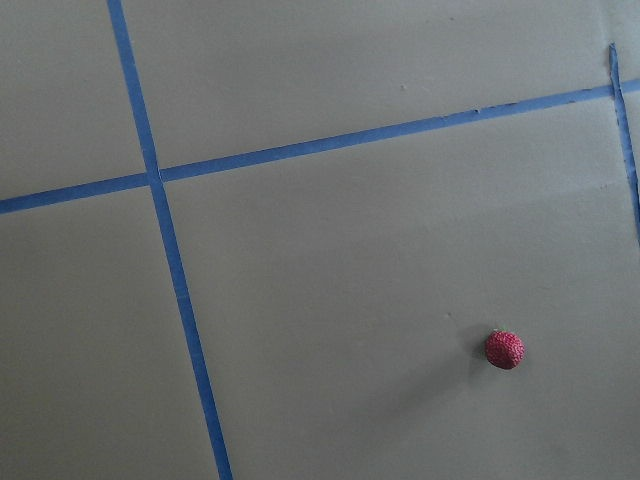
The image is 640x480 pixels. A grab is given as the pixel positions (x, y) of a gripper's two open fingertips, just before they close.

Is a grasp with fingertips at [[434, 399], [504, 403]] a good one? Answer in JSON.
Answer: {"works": false, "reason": "misses"}

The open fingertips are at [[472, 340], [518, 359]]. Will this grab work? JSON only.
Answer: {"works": true}

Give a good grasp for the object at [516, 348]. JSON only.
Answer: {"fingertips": [[462, 345], [531, 347]]}

